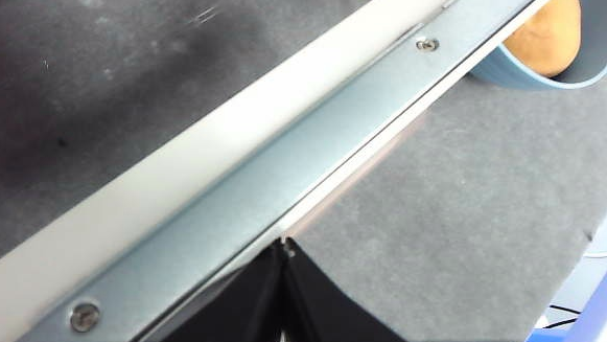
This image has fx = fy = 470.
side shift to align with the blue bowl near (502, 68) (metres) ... 0.120 to the right
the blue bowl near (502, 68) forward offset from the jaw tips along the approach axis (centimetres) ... 15.8
